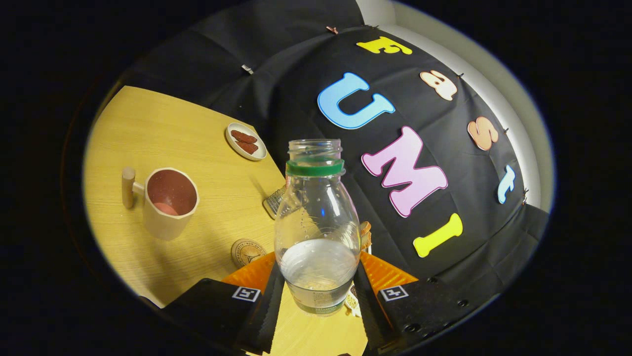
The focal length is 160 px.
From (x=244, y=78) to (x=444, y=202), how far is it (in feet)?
4.375

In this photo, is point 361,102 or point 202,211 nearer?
point 202,211

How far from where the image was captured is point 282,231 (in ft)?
0.317

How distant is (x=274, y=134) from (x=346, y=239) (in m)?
0.750

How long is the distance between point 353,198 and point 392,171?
208 millimetres

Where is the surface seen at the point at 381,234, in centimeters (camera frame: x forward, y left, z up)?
(64.0, -27.2, -25.0)

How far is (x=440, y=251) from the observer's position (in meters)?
0.578

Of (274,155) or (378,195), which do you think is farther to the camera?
(274,155)

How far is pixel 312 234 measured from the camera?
0.092 meters

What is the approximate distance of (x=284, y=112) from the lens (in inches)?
28.22

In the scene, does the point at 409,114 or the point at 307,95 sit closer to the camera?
the point at 409,114

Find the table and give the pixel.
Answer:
(163,128)

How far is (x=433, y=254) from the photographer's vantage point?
23.07 inches

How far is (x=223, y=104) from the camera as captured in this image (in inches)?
29.41

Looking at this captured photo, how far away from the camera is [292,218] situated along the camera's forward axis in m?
0.094

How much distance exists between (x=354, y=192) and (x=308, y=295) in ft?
1.917

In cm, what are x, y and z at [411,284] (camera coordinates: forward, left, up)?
(6.5, -5.3, -6.7)

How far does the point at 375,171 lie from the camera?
0.637 metres
